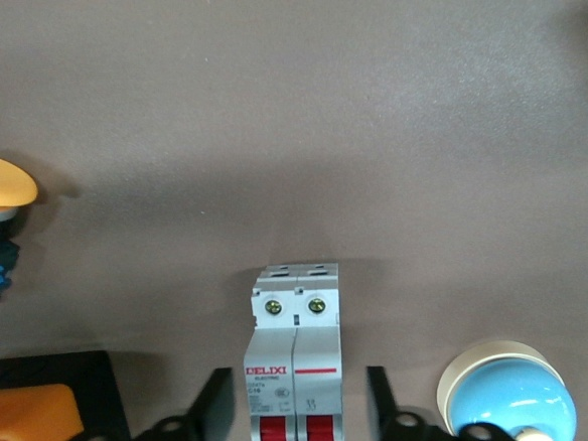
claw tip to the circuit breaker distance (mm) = 28
